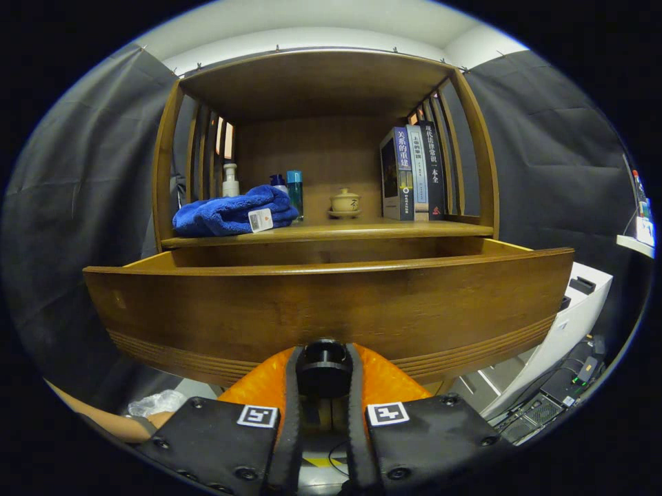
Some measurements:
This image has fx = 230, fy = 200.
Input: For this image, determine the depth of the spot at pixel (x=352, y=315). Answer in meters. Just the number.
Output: 0.145
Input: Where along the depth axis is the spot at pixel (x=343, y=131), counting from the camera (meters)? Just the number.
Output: 0.619
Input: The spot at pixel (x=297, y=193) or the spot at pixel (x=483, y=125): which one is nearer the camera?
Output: spot at pixel (x=483, y=125)
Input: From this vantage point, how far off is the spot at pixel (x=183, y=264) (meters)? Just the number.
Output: 0.335
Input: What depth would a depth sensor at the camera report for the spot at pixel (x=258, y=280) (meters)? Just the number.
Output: 0.140
